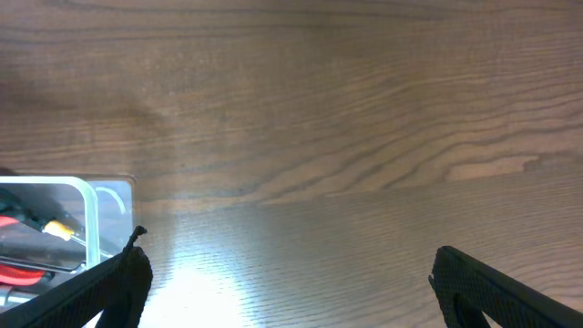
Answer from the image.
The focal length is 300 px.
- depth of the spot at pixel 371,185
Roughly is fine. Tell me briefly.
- Maybe 34 centimeters.
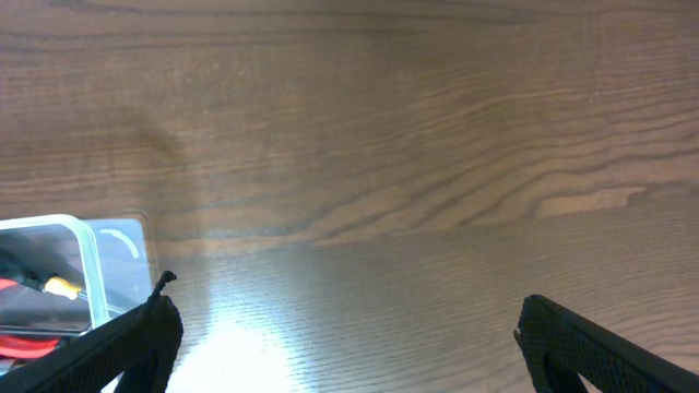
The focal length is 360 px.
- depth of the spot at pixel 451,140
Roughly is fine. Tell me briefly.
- Maybe 34 centimeters.
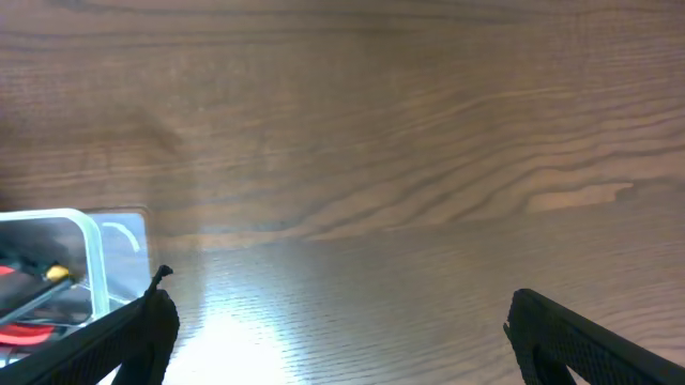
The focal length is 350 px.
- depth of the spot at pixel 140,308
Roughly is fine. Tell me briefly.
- Maybe 8 centimeters.
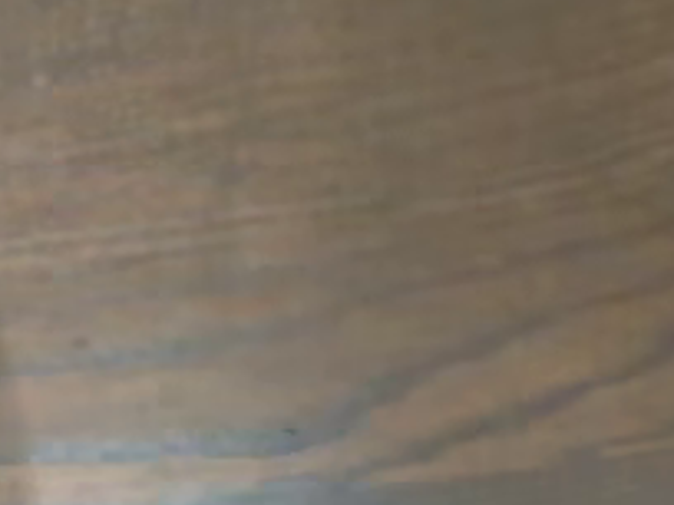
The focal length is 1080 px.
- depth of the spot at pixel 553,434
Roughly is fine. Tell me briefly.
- Maybe 33 centimeters.
